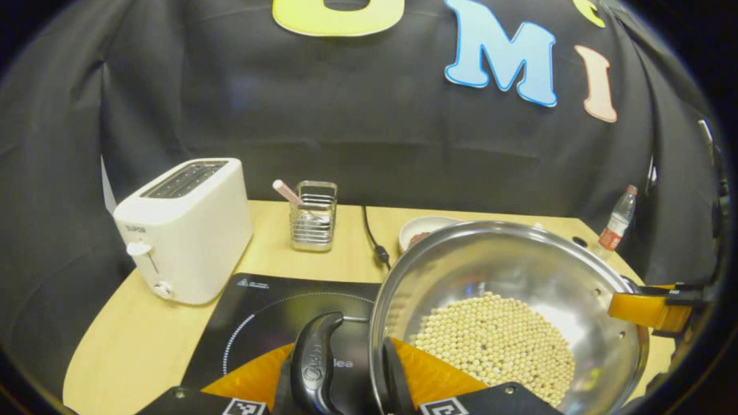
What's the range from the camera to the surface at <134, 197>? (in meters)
approximately 0.246 m

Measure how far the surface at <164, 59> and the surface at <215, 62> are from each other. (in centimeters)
approximately 17.5 cm

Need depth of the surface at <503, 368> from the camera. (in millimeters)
approximately 158 mm

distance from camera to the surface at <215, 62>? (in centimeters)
approximately 44.5 cm

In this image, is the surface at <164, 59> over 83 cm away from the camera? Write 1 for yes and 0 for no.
0

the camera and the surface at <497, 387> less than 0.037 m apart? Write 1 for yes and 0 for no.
0

